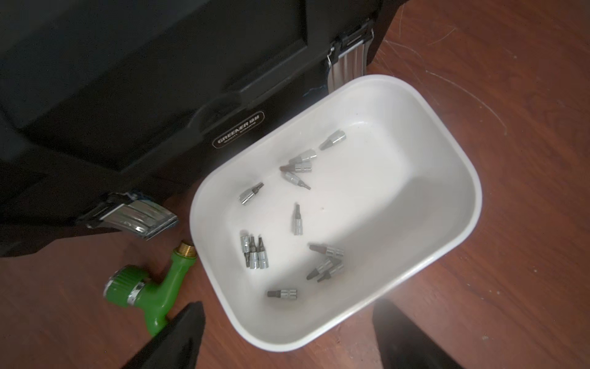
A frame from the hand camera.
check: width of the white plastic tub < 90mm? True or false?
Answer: False
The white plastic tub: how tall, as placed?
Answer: Its top is 66mm up.
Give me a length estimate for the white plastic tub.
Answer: Probably 254mm.
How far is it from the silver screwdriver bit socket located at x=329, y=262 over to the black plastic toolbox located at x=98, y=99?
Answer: 231mm
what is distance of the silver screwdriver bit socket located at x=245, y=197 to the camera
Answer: Depth: 256mm.
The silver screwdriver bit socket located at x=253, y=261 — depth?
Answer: I'd say 244mm.
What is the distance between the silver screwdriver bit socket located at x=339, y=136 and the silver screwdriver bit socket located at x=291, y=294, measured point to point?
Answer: Roughly 185mm.
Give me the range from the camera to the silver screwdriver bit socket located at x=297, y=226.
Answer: Depth: 247mm.
